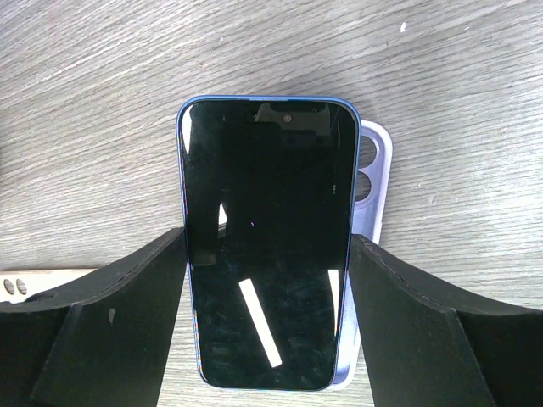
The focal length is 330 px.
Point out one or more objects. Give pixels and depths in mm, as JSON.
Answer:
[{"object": "lavender phone case", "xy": [370, 183], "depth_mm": 167}]

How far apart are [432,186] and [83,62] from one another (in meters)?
0.223

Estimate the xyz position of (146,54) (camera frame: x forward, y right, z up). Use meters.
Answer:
(0.196, -0.075, 0.088)

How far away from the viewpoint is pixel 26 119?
0.792ft

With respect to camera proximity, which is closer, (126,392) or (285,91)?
(126,392)

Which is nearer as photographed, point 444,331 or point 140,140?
point 444,331

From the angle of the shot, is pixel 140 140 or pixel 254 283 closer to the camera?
pixel 254 283

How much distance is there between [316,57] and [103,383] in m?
0.157

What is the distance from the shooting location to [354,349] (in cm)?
18.9

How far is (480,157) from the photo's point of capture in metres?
0.149

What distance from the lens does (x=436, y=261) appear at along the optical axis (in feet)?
0.545

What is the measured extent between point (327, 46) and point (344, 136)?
0.062m

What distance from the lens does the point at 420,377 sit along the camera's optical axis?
0.078 metres

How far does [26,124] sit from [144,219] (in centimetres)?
11.9

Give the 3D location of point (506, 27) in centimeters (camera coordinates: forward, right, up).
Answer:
(13.6, 9.7, 7.3)

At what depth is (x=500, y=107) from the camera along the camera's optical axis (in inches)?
5.63

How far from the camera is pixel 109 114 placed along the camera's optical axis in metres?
0.215

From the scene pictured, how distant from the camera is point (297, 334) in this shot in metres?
0.155
